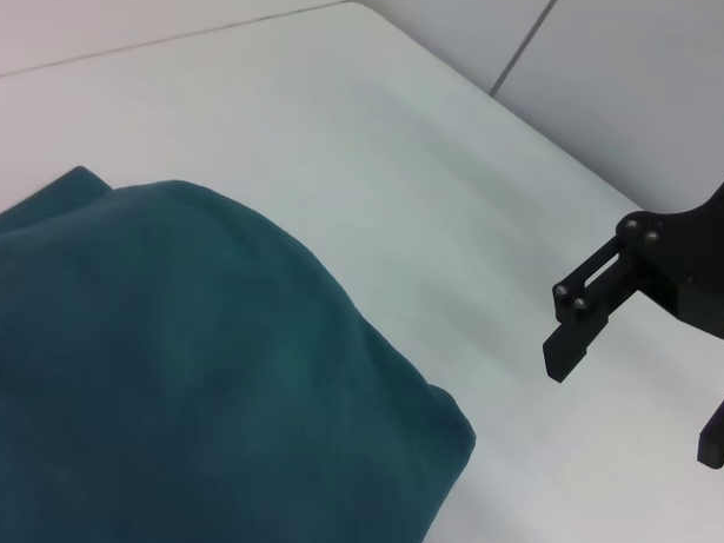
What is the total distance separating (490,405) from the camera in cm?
41.4

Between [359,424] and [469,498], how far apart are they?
0.309ft

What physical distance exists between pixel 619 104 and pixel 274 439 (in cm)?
53.7

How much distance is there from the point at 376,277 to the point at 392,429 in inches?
6.04

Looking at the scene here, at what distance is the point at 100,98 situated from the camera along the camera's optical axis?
0.45 m

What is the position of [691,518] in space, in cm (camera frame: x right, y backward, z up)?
(19.3, -42.5, -14.5)

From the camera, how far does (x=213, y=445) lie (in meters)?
0.26

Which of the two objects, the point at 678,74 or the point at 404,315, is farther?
the point at 678,74

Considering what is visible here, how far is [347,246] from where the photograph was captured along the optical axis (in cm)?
45.8

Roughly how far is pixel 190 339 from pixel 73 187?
0.492 ft

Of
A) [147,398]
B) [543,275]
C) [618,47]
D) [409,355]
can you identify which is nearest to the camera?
[147,398]

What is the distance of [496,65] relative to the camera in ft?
2.40

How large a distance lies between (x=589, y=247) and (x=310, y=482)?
409 mm

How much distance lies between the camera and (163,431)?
0.26 metres

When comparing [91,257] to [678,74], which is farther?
[678,74]

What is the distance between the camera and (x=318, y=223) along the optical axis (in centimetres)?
46.3

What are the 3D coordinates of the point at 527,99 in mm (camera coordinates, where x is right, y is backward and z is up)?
(167, -729, 173)

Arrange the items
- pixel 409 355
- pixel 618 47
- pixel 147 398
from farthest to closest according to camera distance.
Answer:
1. pixel 618 47
2. pixel 409 355
3. pixel 147 398

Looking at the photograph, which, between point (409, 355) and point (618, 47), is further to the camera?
point (618, 47)

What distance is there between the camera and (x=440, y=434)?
12.81 inches

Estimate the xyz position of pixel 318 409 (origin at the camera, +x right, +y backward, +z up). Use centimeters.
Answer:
(-1.8, -29.0, -5.6)

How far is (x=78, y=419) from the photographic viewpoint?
0.25 meters

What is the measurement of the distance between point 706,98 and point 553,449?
38.2 cm
